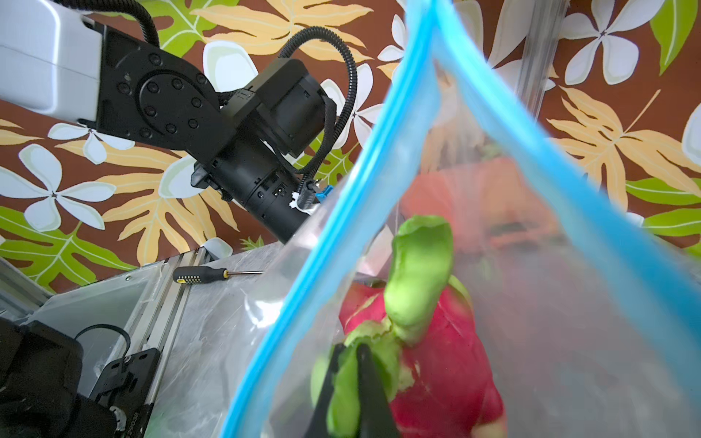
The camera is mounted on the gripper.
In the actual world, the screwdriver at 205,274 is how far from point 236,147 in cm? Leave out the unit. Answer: 30.2
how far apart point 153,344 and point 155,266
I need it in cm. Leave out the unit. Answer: 18.0
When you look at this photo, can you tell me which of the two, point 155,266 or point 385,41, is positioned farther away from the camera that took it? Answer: point 155,266
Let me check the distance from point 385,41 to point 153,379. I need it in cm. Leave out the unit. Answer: 57.1
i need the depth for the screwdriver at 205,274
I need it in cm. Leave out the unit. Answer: 43.0
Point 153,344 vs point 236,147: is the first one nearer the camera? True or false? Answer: false
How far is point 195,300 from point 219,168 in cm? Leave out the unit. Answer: 29.6
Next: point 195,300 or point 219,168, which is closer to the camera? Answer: point 219,168
